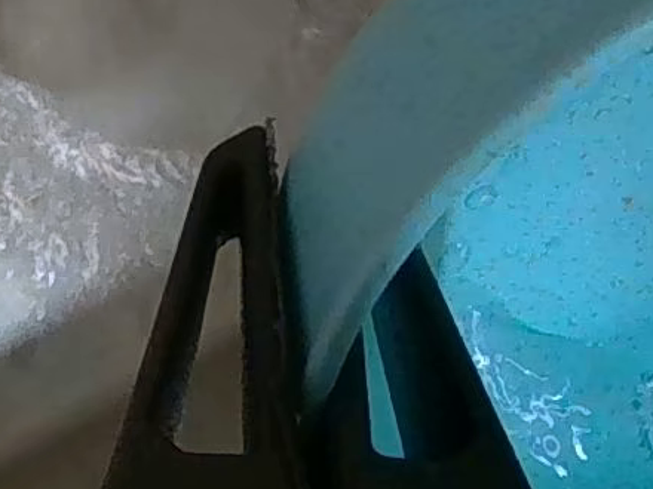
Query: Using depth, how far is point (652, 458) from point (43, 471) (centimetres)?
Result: 36.0
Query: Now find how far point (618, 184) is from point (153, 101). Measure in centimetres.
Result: 40.8
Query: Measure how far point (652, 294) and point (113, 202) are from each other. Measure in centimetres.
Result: 39.4
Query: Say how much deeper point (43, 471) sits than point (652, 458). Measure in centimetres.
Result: 29.7
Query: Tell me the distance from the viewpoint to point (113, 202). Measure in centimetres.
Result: 52.0
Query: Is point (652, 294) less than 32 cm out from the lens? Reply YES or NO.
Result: YES
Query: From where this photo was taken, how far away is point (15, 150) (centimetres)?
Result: 49.8
